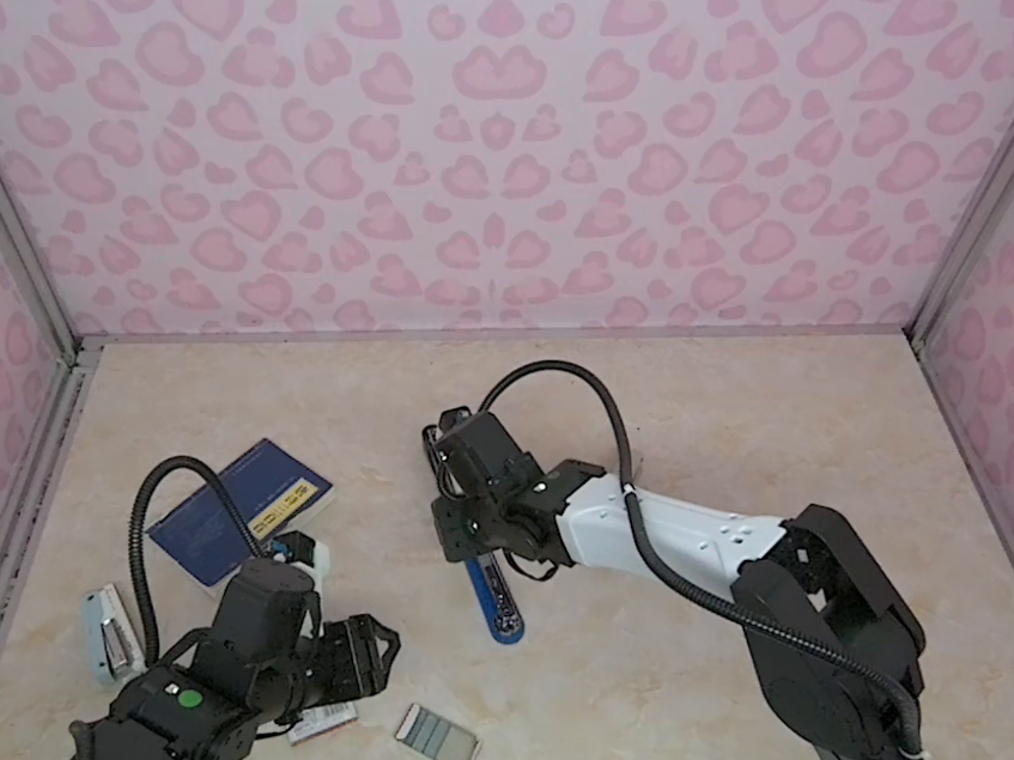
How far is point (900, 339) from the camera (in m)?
1.243
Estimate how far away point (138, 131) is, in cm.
101.9
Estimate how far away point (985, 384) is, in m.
1.156
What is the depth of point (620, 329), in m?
1.255
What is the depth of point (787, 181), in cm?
108.9
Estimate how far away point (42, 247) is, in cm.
113.9
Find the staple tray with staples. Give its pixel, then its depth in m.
(448, 745), 0.874 m
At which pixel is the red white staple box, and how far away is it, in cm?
(314, 722), 88.3 cm
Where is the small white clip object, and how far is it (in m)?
(111, 632), 0.946 m
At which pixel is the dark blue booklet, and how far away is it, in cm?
(277, 492), 105.0 cm
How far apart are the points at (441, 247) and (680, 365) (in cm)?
36.1
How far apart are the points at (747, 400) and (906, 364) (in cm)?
24.2
